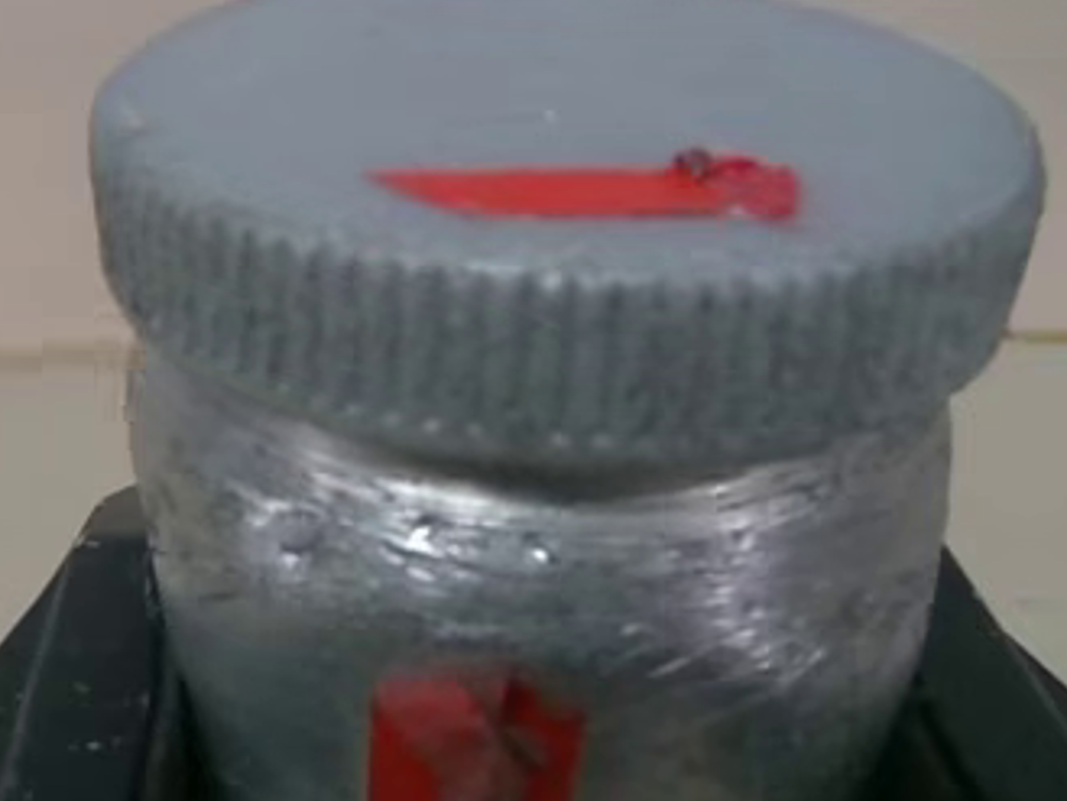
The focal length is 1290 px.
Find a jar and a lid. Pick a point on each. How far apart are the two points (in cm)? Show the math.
Jar: at (569, 744), depth ≈ 5.8 cm
Lid: at (569, 231), depth ≈ 5.3 cm
Offset in the image plane ≈ 2.3 cm
Depth offset = 5.8 − 5.3 = 0.5 cm
Straight-line distance = √(offset in the image plane² + depth offset²) = √(2.3² + 0.5²) = 2.4 cm
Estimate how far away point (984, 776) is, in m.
0.062
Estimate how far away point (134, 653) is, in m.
0.069
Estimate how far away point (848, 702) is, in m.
0.062
